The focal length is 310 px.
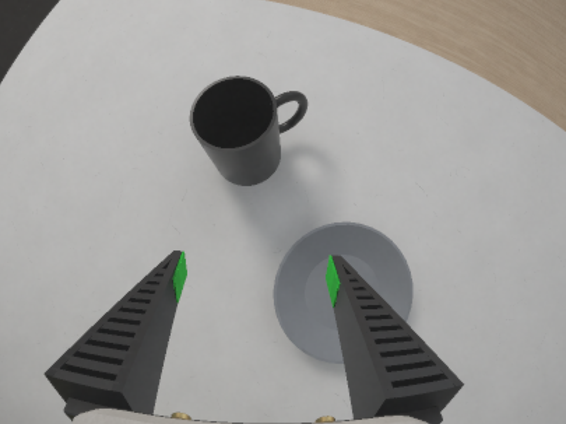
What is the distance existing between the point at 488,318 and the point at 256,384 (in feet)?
0.926

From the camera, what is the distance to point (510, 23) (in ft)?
3.743

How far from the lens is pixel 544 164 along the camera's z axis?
342 mm

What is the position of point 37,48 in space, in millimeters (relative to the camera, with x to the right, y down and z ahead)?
(-478, -331, 420)

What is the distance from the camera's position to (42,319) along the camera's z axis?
316mm

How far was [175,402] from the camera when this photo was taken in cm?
29.5

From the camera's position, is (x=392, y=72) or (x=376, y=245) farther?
(x=392, y=72)

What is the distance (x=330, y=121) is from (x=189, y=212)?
195 millimetres

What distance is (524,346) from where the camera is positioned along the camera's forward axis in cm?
29.3

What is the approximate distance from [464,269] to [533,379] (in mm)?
205

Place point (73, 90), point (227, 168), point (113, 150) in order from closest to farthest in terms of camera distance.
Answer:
point (227, 168) < point (113, 150) < point (73, 90)

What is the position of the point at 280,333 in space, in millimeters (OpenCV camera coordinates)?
(-2, 127, 310)

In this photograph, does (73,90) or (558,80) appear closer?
(73,90)

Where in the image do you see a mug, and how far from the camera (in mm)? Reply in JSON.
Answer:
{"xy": [239, 123], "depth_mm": 349}

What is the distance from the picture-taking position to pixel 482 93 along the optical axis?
36.6 centimetres

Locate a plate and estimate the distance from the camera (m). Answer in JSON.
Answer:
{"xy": [309, 288], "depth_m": 0.316}

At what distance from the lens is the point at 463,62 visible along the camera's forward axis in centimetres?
107.5

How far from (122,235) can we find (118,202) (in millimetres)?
43

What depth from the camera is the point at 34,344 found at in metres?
0.308
